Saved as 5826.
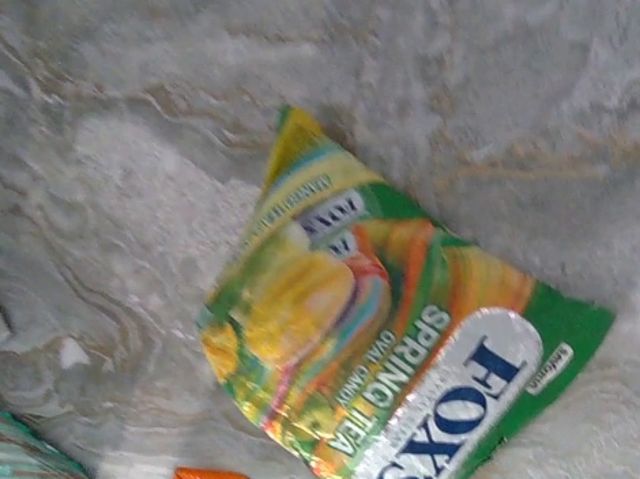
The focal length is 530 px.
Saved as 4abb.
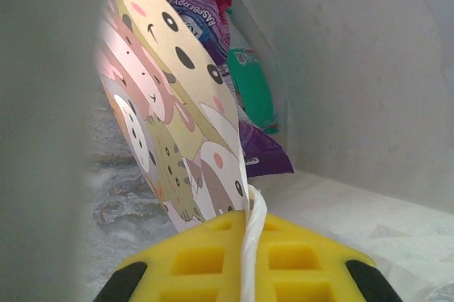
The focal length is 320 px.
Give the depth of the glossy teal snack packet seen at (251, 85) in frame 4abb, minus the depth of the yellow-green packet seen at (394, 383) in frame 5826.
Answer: 10.7 cm.
